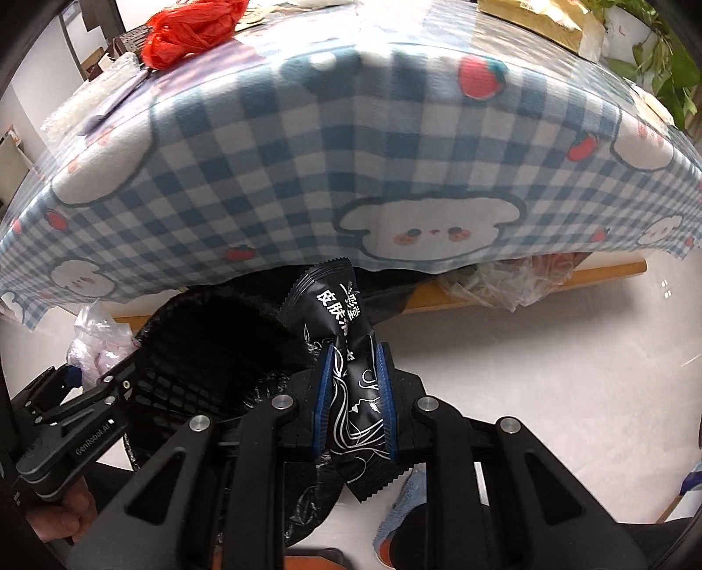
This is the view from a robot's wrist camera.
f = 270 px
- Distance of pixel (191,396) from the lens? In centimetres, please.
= 31.4
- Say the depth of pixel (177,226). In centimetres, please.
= 13.6
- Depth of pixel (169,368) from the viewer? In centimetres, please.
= 27.7
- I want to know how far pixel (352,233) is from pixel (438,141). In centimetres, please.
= 8.9
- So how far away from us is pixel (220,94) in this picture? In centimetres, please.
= 7.4
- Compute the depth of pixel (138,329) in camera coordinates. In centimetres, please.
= 34.6
